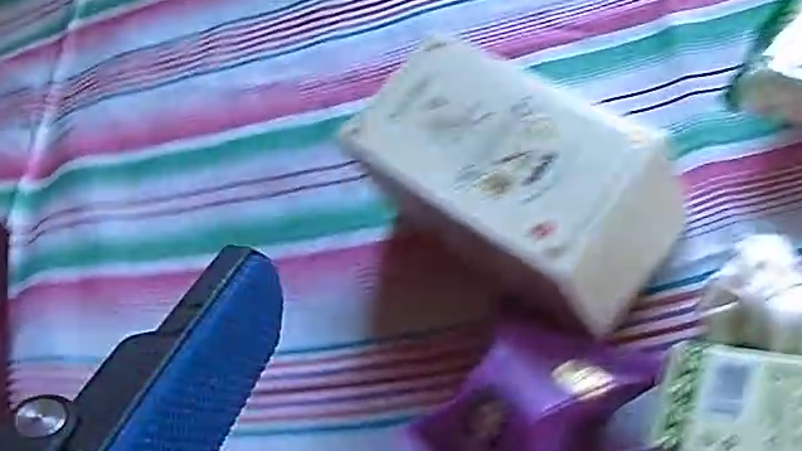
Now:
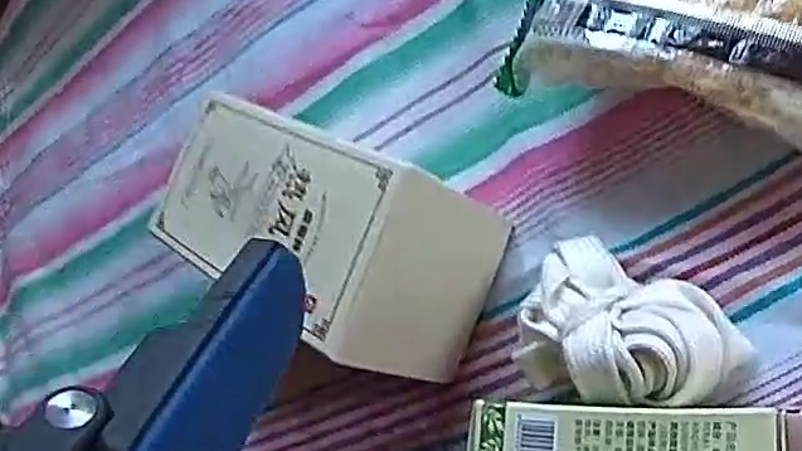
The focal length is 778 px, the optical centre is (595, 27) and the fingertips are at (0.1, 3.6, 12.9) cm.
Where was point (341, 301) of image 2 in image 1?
[583, 231]
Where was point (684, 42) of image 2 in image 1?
out of view
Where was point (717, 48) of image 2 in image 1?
out of view
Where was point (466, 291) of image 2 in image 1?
[646, 264]
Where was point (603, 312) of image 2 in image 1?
[795, 288]
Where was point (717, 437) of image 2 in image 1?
out of view
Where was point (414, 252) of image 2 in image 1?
[640, 211]
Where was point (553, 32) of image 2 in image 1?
[779, 66]
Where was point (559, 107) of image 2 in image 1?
[746, 134]
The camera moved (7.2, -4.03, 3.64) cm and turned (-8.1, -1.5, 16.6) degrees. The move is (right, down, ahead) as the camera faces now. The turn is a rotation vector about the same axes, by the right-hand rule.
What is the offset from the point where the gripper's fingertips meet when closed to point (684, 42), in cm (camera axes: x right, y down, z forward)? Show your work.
Match in image 1: out of view, so can't triangulate
Depth by eye ≈ 18.5 cm
Right of the camera = (x - centre x) × depth / focal length = (684 - 595) × 18.5 / 778 = 2.1 cm
Down from the camera = (y - centre y) × depth / focal length = (42 - 27) × 18.5 / 778 = 0.4 cm
Offset = (right, down, depth) - fingertips = (2.1, 0.4, 18.5) - (0.1, 3.6, 12.9) = (2.0, -3.2, 5.6) cm
Is that point where the fingertips would close? no
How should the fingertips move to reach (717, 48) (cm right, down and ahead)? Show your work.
Match in image 1: out of view, so can't triangulate
Depth by eye ≈ 18.2 cm
Right of the camera = (x - centre x) × depth / focal length = (717 - 595) × 18.2 / 778 = 2.9 cm
Down from the camera = (y - centre y) × depth / focal length = (48 - 27) × 18.2 / 778 = 0.5 cm
Offset = (right, down, depth) - fingertips = (2.9, 0.5, 18.2) - (0.1, 3.6, 12.9) = (2.8, -3.1, 5.3) cm
Is that point where the fingertips would close? no
